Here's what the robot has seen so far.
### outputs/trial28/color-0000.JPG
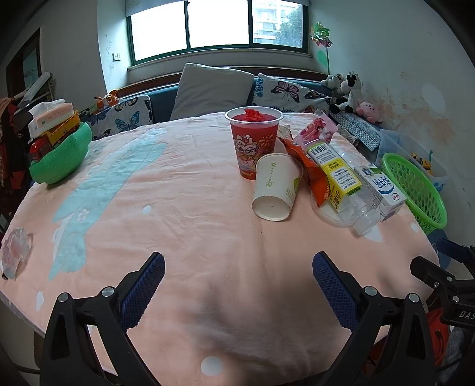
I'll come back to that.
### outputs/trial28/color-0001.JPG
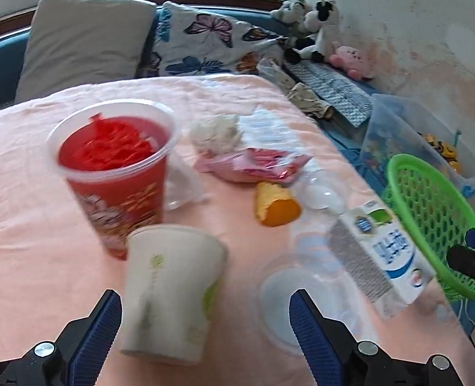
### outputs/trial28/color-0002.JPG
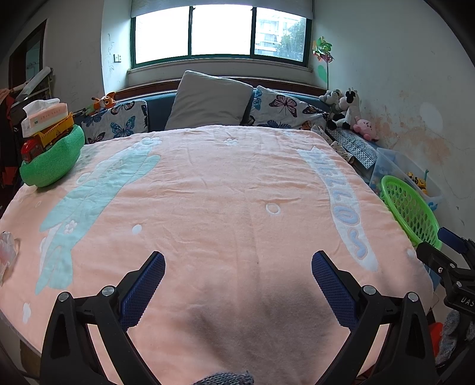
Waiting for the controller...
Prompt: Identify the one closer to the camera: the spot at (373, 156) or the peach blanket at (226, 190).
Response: peach blanket at (226, 190)

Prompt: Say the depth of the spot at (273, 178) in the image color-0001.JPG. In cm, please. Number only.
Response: 29

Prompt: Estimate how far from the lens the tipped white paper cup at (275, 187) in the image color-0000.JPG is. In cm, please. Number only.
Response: 23

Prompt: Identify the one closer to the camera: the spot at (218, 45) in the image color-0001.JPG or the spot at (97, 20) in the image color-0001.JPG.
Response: spot at (97, 20) in the image color-0001.JPG

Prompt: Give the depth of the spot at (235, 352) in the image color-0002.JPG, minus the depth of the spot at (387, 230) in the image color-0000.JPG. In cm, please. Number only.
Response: -9

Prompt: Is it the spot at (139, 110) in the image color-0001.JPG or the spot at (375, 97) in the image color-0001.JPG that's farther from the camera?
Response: spot at (375, 97) in the image color-0001.JPG

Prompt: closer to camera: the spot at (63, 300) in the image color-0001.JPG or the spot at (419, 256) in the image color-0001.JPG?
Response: spot at (63, 300) in the image color-0001.JPG

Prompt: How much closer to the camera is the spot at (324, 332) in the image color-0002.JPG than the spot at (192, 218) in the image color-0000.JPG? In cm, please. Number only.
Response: 11

